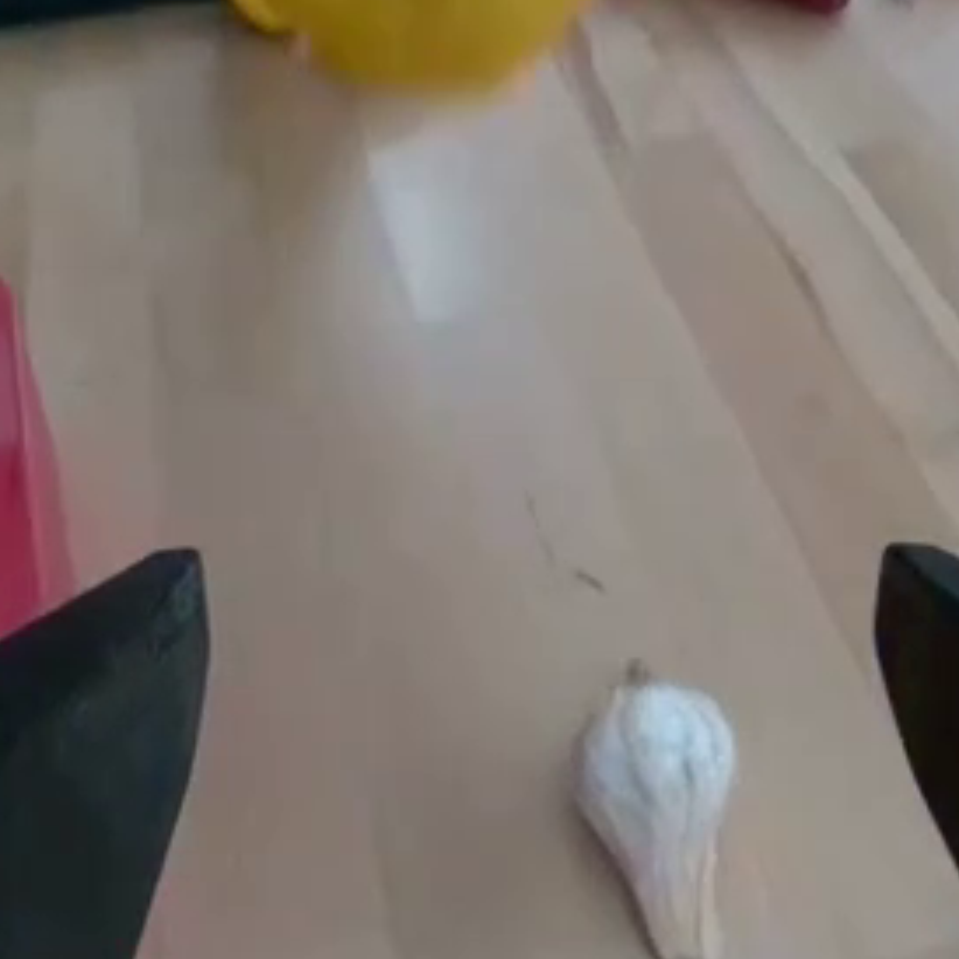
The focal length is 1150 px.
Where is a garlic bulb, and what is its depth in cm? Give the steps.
Location: (659, 789)
Opposite edges: (641, 926), (663, 679)
Span in pixels = √((663 - 641)² + (926 - 679)²) = 248 px
Actual span ≈ 5.9 cm
Depth = focal length · actual span / span in pixels = 1150 · 5.9 / 248 = 27.4 cm
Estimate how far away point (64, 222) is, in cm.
46.3
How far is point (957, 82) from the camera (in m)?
0.493
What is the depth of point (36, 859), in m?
0.073
